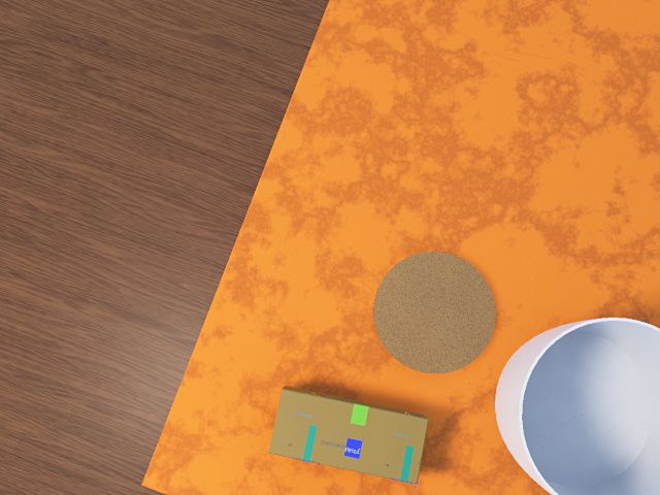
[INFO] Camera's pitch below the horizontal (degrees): 82
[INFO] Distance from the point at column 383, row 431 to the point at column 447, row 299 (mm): 119
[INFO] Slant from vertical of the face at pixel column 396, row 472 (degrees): 90
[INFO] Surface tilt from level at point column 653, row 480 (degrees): 87
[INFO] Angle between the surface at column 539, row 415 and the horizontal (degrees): 0
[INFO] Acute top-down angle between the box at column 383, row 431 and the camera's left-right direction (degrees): 12
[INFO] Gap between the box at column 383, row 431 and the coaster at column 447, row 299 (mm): 32
